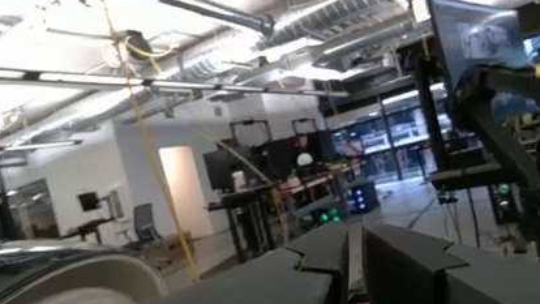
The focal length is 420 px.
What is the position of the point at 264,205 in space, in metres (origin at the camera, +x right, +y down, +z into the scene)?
(-0.055, 0.601, 4.756)

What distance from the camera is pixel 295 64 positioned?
5.485m

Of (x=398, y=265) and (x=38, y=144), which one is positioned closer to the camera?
(x=398, y=265)

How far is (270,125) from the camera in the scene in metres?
5.518

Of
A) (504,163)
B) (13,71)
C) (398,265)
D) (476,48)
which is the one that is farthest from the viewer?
(13,71)

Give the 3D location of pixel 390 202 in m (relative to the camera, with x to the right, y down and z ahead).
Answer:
(1.447, 0.608, 4.929)

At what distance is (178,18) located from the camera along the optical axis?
4539mm

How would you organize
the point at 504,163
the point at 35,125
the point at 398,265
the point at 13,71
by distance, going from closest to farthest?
the point at 398,265
the point at 504,163
the point at 13,71
the point at 35,125

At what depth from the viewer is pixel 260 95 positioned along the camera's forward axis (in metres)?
5.637

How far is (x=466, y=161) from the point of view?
1.288 meters

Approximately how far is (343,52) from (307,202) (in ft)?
6.484

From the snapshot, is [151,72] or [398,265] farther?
[151,72]

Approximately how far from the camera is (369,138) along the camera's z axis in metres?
5.208

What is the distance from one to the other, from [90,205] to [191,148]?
1443 millimetres

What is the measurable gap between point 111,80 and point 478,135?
16.501 ft

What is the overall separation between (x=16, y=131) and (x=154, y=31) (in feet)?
7.190

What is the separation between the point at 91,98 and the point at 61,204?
137.7 cm

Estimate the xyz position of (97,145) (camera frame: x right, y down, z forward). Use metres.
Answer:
(-2.257, -0.082, 5.788)

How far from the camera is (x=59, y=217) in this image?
541.0 cm

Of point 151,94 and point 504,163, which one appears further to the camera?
point 151,94

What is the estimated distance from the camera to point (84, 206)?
548.4 cm

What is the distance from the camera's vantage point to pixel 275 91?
5599 mm

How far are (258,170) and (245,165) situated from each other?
0.159m
